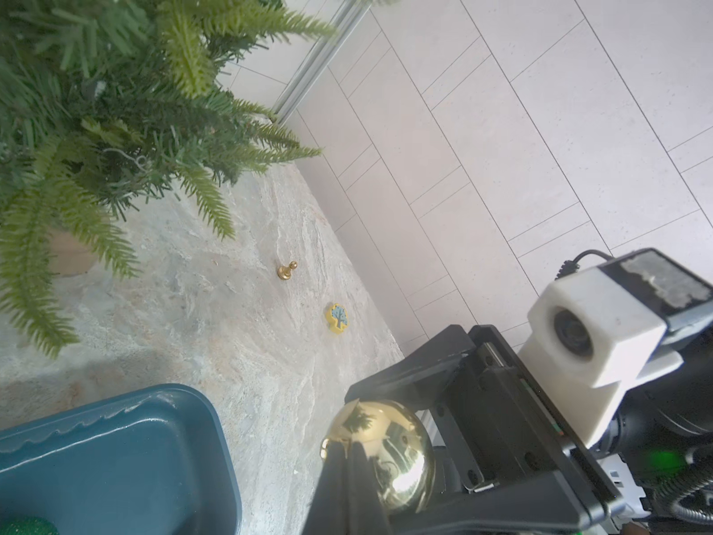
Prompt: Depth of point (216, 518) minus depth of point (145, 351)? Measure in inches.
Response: -1.8

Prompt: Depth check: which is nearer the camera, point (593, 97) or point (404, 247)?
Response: point (593, 97)

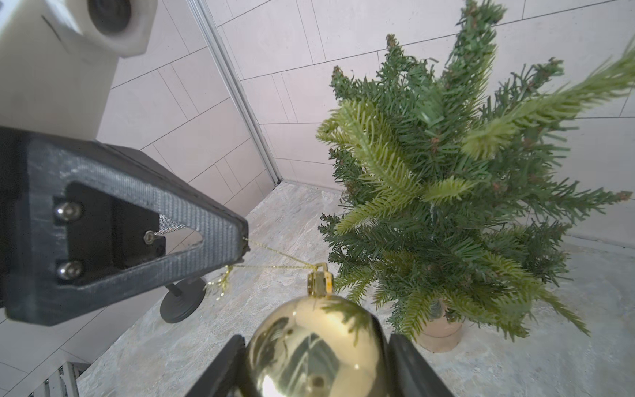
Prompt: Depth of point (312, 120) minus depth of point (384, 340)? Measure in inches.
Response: 22.9

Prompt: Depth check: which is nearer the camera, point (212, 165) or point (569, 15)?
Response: point (569, 15)

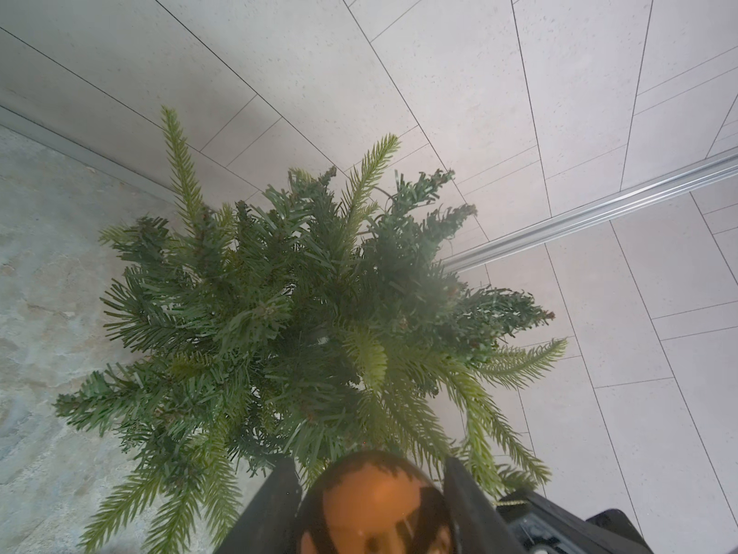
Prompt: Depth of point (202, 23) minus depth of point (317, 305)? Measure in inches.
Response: 3.3

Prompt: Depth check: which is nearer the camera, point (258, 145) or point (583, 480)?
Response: point (258, 145)

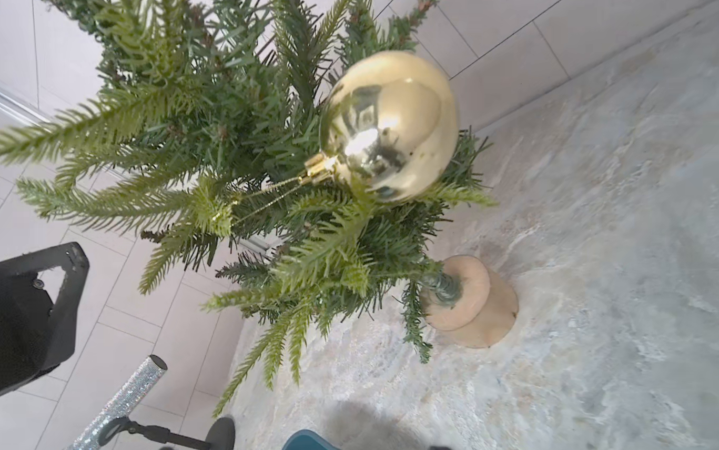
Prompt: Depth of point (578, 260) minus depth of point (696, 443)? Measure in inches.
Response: 4.1

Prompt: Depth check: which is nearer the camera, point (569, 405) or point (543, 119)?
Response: point (569, 405)

